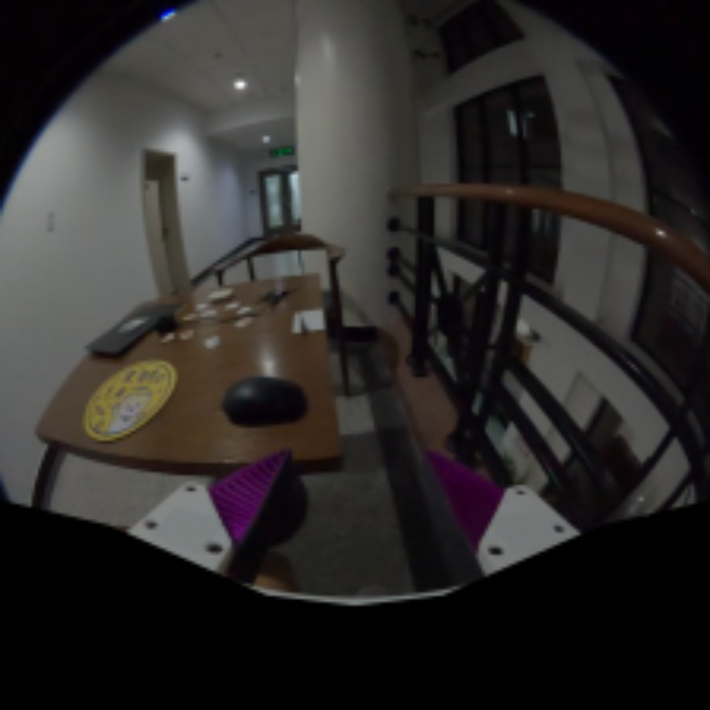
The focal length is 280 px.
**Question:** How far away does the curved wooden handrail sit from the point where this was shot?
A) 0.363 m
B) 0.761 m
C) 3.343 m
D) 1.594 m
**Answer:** A)

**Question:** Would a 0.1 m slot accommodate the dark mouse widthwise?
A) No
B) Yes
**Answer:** B)

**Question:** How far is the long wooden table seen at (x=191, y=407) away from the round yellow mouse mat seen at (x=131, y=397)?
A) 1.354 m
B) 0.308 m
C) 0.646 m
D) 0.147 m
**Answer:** D)

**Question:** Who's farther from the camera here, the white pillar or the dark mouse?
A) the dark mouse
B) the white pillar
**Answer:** B)

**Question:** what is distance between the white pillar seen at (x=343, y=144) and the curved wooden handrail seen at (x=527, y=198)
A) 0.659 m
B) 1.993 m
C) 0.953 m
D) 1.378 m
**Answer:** D)

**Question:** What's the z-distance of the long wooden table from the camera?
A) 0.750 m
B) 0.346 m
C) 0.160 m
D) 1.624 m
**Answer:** B)

